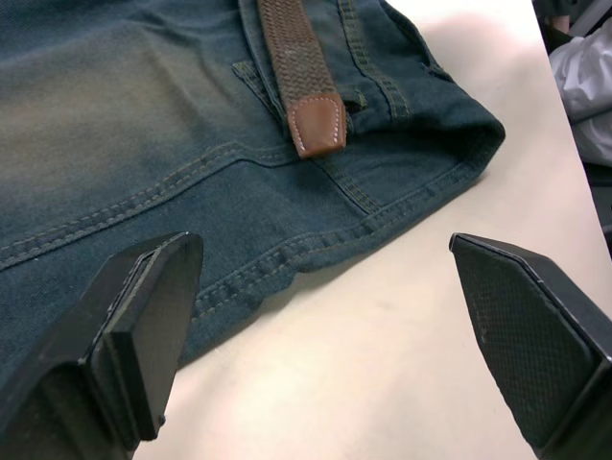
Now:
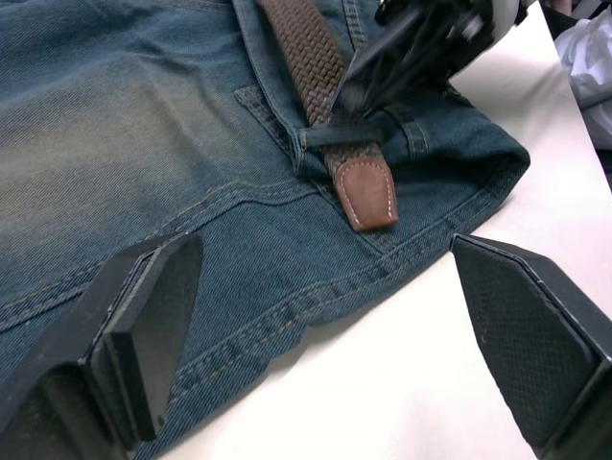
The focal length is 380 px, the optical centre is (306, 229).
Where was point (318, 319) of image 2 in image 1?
[308, 266]
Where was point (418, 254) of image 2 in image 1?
[401, 215]
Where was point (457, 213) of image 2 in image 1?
[437, 183]
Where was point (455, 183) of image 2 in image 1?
[436, 156]
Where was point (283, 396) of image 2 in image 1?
[274, 334]
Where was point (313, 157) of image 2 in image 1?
moved
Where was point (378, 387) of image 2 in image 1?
[362, 331]
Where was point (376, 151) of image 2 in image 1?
moved
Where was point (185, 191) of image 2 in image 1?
[185, 150]
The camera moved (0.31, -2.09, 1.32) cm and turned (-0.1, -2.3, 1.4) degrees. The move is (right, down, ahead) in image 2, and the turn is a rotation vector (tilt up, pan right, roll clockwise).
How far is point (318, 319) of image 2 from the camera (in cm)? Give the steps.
Match in image 1: (308, 266)
Lens distortion: small
With the camera's turn undone = (308, 266) rotated by (0.1, 2.3, -1.4) degrees = (324, 265)
Disparity in y = 265 − 319 = -54 px
Pixels from centre = 265 − 229 = 36 px
Depth = (focal length × move down − pixels from centre × move ahead) / disparity = (380 × (-2.09) − 36 × 1.32) / (-54) = (-794.2 − 47.52) / (-54) = -841.72 / (-54) = 15.6 cm
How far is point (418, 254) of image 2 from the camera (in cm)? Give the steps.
Match in image 1: (401, 215)
Lens distortion: small
With the camera's turn undone = (401, 215) rotated by (0.1, 2.3, -1.4) degrees = (417, 212)
Disparity in y = 212 − 254 = -42 px
Pixels from centre = 212 − 229 = -17 px
Depth = (focal length × move down − pixels from centre × move ahead) / disparity = (380 × (-2.09) − (-17) × 1.32) / (-42) = (-794.2 − (-22.44)) / (-42) = -771.76 / (-42) = 18.4 cm
